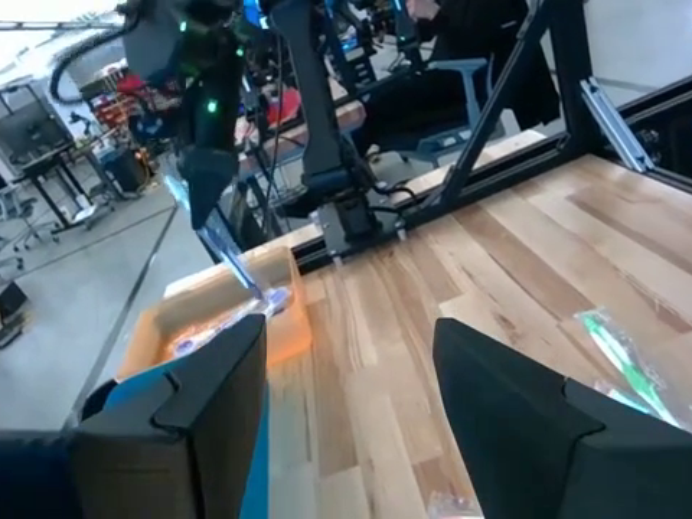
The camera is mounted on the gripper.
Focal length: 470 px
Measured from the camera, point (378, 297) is 24.5 inches away.
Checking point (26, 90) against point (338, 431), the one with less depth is point (338, 431).
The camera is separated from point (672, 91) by 29.3 inches.
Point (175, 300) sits 28.8 inches from the camera.
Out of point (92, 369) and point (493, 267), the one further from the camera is point (92, 369).
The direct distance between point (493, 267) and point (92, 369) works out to 106.0 inches.
